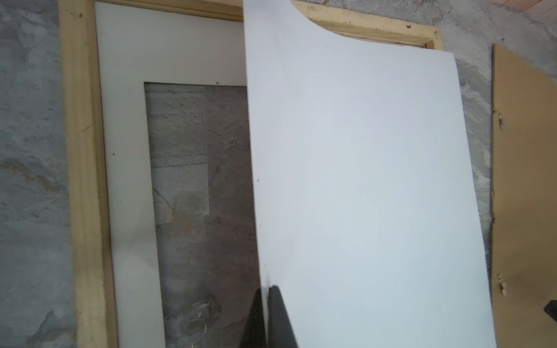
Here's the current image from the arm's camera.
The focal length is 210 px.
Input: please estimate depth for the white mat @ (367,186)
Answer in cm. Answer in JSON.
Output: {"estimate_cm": 16.8}
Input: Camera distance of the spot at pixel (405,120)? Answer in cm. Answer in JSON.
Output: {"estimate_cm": 20.3}
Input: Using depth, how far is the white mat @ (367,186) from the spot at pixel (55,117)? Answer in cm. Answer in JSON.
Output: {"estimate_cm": 22.0}
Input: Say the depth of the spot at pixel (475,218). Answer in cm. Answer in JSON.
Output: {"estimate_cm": 24.5}
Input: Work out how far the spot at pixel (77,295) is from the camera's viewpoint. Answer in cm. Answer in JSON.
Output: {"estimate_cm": 11.0}
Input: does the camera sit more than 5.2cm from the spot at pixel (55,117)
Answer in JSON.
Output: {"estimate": true}
